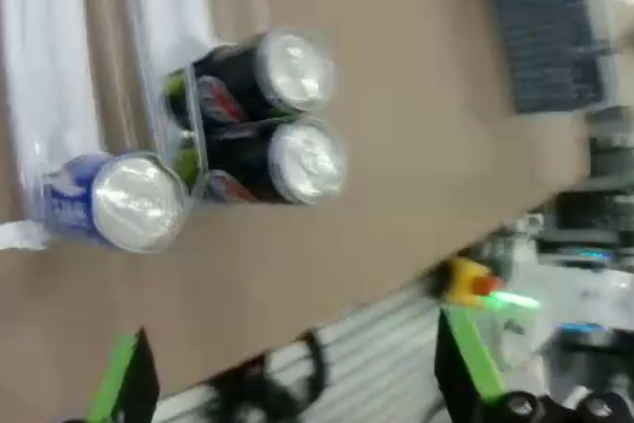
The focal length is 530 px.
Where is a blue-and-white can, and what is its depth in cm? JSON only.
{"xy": [122, 203], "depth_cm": 25.5}
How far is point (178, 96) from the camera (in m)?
0.404
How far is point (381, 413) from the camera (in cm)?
77.8
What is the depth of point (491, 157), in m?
0.752
